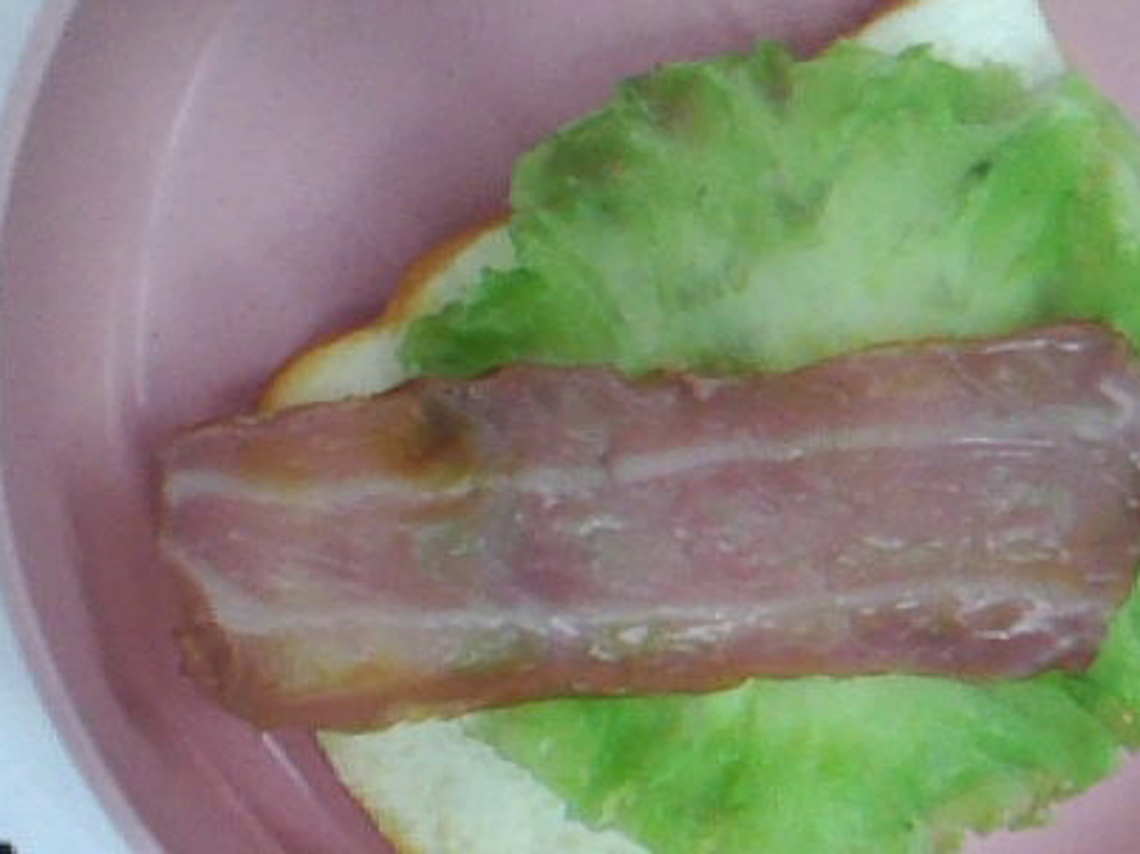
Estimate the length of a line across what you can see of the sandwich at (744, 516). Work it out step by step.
True size ≈ 11.1 cm
Edge pixels: (514, 178), (963, 837)
Apparent size = √((963 − 514)² + (837 − 178)²) = 797 px
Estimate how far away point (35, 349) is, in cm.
18.0
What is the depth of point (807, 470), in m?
0.175
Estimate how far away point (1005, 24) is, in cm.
18.5
